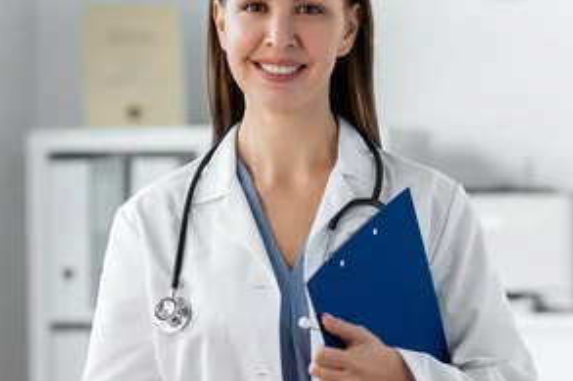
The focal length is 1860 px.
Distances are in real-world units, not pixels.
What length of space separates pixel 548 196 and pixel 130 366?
283 cm

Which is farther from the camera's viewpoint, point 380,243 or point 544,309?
point 544,309

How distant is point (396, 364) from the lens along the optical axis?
145cm

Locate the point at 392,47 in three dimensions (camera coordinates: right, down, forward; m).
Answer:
(0.28, -0.38, 4.94)

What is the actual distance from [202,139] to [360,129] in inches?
117

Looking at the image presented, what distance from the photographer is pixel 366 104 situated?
1.63m

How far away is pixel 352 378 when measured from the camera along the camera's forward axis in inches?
56.1

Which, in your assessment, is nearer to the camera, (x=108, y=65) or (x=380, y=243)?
(x=380, y=243)

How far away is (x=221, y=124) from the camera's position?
1.65 meters

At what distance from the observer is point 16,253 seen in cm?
507

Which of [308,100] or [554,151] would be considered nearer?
[308,100]

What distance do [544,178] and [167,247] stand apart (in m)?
3.38

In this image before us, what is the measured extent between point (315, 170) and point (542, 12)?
3.37 meters

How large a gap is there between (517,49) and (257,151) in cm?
336

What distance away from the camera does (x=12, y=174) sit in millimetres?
5044

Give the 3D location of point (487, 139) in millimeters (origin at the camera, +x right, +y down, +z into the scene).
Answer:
(526, -132, 4875)

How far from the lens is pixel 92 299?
466cm

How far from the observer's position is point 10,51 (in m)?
5.08

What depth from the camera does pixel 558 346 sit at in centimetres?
418

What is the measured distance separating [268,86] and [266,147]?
3.1 inches

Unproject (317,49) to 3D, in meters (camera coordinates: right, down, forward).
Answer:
(0.03, -0.11, 1.52)
